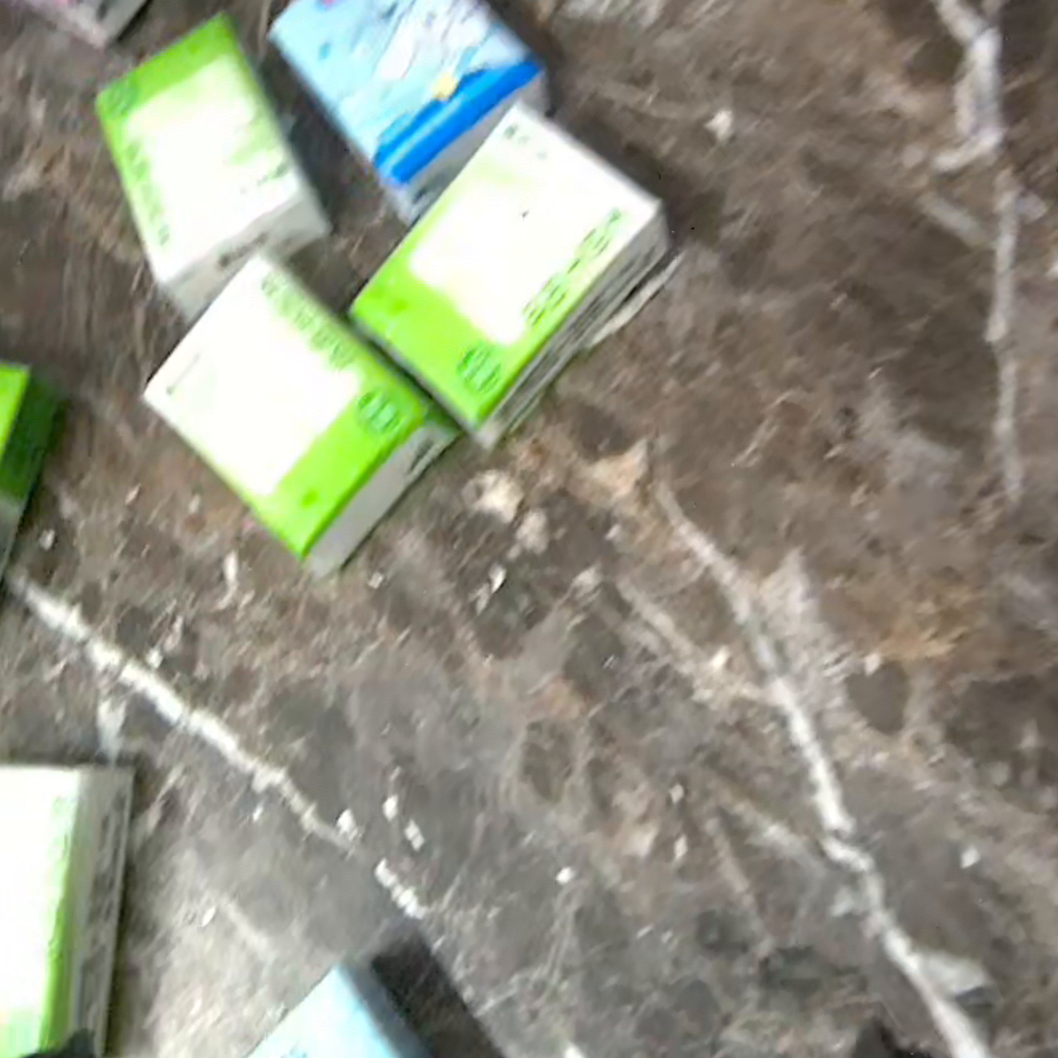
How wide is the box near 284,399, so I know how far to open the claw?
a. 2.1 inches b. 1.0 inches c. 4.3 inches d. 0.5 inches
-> a.
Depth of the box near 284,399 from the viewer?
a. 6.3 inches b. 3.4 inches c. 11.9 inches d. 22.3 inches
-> c.
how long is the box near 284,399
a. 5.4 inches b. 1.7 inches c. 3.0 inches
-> c.
